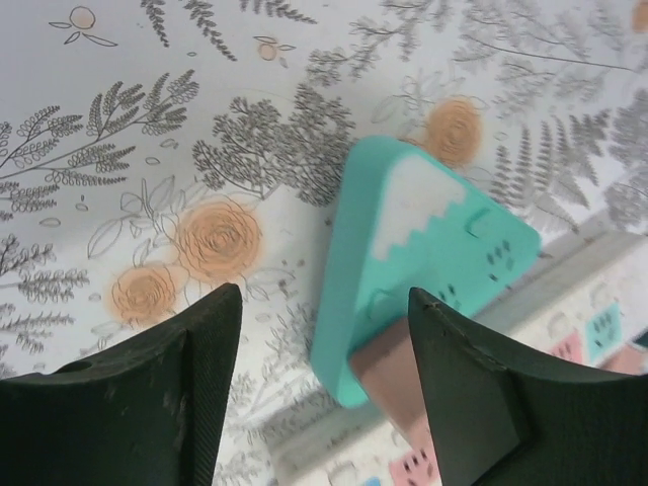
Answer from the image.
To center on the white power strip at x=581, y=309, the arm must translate right.
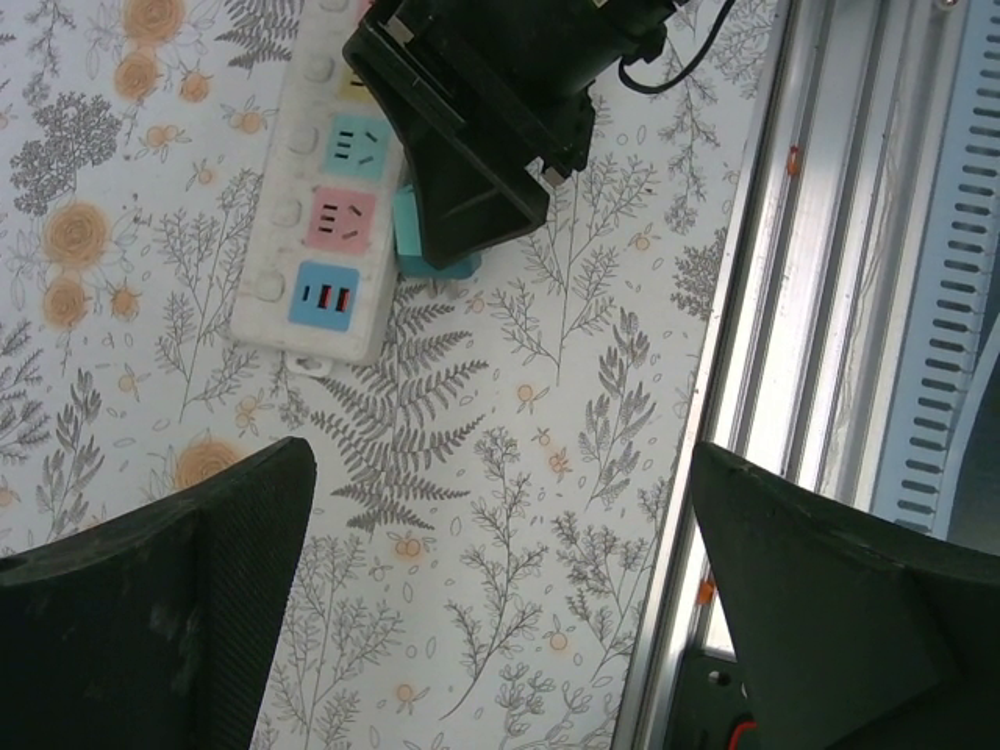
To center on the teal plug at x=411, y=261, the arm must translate left.
